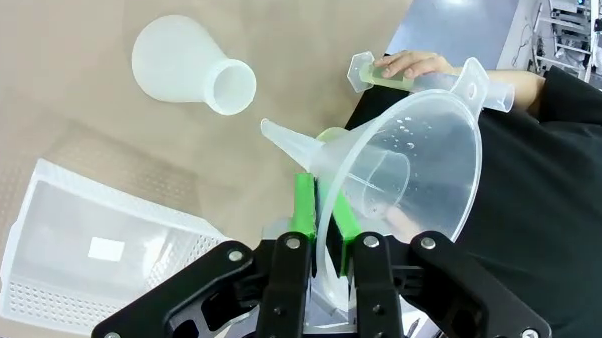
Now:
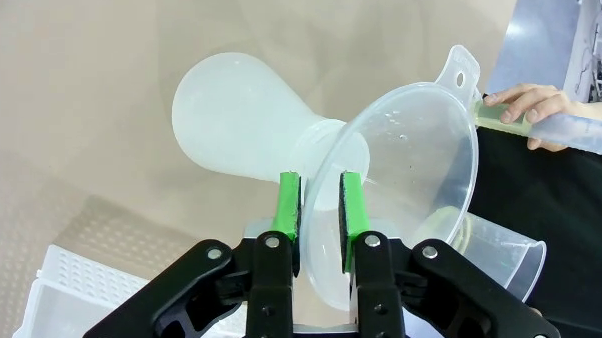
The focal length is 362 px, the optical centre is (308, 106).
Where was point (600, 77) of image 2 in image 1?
[540, 54]
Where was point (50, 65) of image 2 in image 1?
[47, 24]
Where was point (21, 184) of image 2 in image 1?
[20, 112]
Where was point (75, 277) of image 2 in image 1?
[60, 179]
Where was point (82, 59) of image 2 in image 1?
[70, 19]
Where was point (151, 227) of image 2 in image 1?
[114, 144]
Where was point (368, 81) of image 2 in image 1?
[279, 39]
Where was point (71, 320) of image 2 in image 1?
[49, 224]
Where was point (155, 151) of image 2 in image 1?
[119, 86]
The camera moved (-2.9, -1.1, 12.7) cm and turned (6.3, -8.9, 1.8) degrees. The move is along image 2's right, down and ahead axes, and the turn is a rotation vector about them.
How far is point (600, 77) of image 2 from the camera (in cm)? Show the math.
Same point in image 1: (540, 54)
Lens distortion: too large to triangulate
Depth by eye ≈ 358.1 cm
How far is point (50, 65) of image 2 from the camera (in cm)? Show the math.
Same point in image 1: (47, 24)
Lens distortion: too large to triangulate
Depth by eye ≈ 23.3 cm
